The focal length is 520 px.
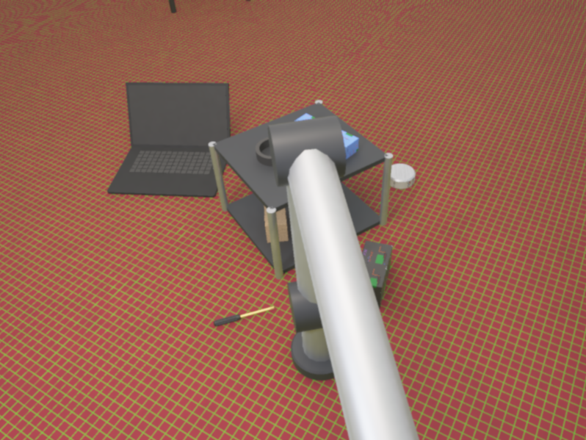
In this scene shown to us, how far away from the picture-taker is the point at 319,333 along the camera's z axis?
1044 millimetres

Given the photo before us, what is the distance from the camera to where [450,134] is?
1.729 metres

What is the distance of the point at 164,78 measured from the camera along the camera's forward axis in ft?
6.946

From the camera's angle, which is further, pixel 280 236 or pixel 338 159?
pixel 280 236

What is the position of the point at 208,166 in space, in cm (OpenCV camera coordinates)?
(-26.9, -17.1, 166.5)

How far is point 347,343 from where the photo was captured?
0.627m

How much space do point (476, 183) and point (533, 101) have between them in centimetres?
52.5

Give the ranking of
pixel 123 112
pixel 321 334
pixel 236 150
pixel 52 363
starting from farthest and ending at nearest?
pixel 123 112 → pixel 236 150 → pixel 52 363 → pixel 321 334

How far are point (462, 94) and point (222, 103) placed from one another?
34.65 inches

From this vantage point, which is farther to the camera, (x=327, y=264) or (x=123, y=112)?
(x=123, y=112)

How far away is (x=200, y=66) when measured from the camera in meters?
2.175

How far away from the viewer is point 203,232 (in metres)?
1.470

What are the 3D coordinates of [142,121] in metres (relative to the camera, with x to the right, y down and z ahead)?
(-0.504, -0.328, 1.739)

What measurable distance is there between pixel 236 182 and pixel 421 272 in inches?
25.02

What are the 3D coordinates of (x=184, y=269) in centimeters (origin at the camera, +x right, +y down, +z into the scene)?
(-28.6, 13.2, 137.4)

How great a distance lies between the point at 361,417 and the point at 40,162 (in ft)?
5.096

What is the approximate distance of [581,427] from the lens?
1.019m

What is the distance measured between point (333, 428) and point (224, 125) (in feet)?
3.377

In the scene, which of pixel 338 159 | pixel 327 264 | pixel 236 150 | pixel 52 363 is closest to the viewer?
pixel 327 264

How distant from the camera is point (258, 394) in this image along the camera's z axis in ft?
3.638

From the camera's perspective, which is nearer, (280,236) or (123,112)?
(280,236)

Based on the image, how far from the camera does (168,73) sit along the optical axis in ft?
7.056

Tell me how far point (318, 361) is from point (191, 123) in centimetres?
95.0
